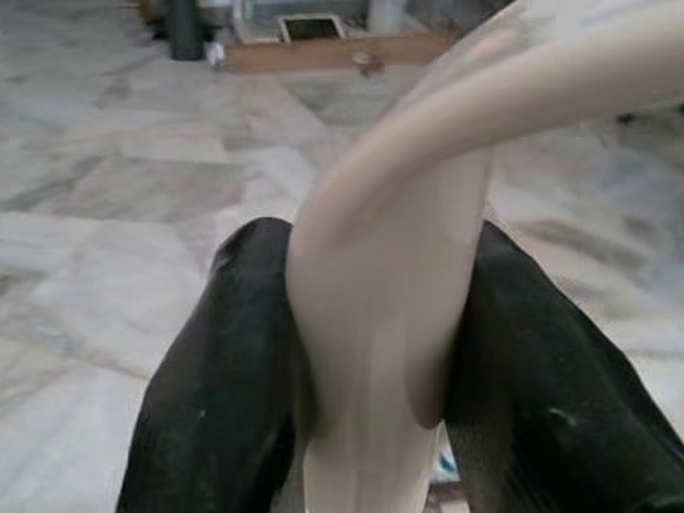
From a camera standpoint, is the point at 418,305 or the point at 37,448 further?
the point at 37,448

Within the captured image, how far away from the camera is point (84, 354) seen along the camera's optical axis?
1008mm

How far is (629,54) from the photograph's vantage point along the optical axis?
71mm

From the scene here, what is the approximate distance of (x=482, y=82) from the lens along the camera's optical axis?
0.082 m

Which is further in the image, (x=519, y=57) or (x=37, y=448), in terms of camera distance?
(x=37, y=448)

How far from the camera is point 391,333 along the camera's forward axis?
6.9 centimetres

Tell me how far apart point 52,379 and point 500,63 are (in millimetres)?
1038

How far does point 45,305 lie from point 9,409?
9.55 inches

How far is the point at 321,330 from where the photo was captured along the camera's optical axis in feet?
0.222

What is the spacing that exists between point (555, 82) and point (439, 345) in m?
0.036

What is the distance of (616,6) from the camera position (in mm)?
71

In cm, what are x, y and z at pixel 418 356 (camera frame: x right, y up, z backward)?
(0.9, -1.2, -7.2)

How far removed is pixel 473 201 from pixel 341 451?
0.040 m

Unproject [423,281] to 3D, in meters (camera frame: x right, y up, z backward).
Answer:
(0.008, -0.003, -0.064)

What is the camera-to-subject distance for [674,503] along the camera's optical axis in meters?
0.081

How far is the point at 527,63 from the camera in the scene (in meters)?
0.078

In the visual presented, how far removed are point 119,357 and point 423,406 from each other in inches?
40.11

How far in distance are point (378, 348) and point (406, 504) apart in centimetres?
4.7

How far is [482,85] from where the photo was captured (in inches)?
3.24

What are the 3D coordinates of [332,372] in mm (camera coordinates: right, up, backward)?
(-1, -14, -71)
